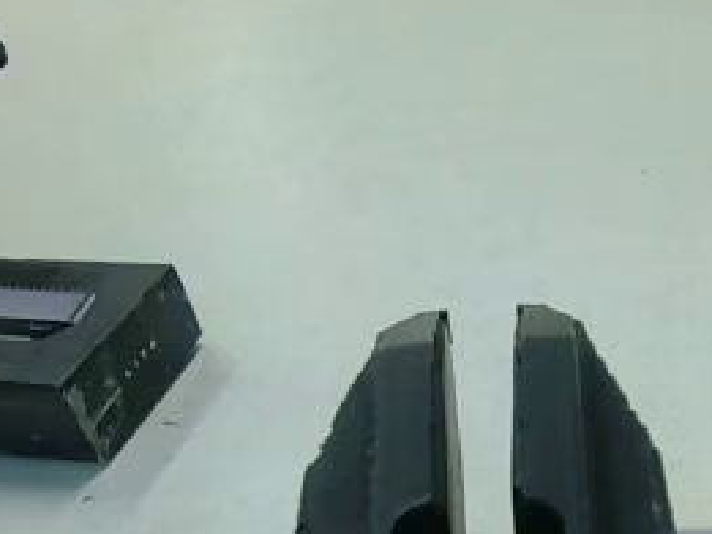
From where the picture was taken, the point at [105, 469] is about 21.8 centimeters away.
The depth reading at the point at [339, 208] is 32.7 centimeters.
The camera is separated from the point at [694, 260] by 24.8 centimeters.
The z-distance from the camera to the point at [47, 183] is 40.7 centimeters.
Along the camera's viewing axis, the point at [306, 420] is 21.7 centimeters out.
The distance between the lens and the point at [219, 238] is 32.3 centimeters.
